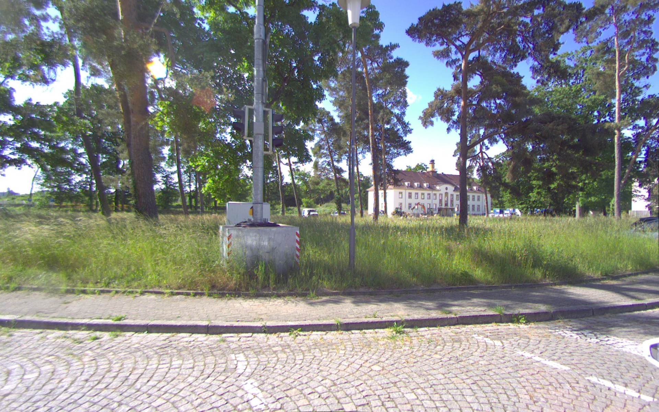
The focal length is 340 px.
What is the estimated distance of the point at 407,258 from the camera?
25.8ft

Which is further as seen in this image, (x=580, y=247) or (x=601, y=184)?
(x=601, y=184)

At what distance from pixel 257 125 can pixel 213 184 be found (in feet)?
47.3

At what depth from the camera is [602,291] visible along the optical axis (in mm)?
6406

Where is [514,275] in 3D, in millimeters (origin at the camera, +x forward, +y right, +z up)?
(6967, 3761, -1321)

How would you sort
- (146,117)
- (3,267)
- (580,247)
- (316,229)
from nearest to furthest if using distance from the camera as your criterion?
1. (3,267)
2. (580,247)
3. (146,117)
4. (316,229)

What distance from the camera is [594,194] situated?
173ft

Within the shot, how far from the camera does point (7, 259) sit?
271 inches

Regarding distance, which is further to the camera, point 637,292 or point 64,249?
point 64,249

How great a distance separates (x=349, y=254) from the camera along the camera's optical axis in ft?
21.6

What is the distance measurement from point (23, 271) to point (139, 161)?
18.3 ft

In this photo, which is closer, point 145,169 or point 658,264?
point 658,264

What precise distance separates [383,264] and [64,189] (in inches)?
3477

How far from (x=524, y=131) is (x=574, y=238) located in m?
6.90

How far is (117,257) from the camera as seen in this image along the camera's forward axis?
6805 mm

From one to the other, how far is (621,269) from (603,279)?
1322mm

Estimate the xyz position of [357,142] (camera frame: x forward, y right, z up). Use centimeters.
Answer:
(5229, 392, 974)

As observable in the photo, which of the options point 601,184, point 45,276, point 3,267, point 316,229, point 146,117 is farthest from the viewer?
point 601,184

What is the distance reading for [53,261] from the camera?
6729 millimetres

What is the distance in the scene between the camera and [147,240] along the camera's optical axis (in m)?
7.06

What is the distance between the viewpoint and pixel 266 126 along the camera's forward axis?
713cm

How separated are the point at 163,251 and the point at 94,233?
5.66 ft

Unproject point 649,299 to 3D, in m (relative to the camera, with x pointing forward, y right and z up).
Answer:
(6.00, 5.65, -1.56)
